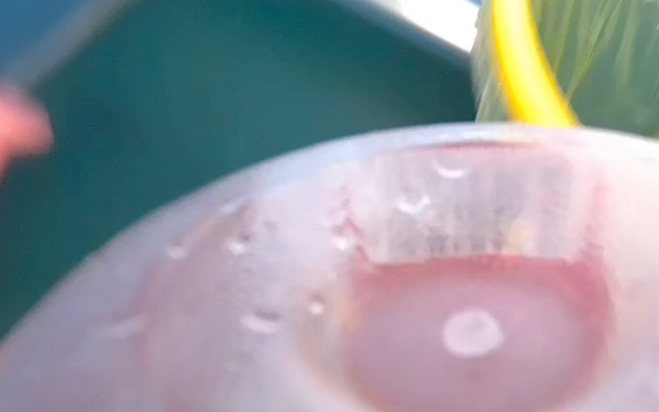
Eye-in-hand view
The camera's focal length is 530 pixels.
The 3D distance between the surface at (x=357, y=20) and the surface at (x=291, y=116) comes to 14.7 centimeters.
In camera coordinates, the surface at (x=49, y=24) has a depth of 60.0 centimeters.
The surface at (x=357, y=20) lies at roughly 61.0 centimeters from the camera.
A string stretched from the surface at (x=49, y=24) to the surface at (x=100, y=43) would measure 8.1 centimeters.
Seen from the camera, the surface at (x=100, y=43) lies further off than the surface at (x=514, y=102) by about 34.8 centimeters.
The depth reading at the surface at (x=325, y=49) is 58.4 centimeters.
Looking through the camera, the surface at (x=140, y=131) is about 51.3 centimeters away.
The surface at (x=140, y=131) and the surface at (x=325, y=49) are 18.9 centimeters apart.
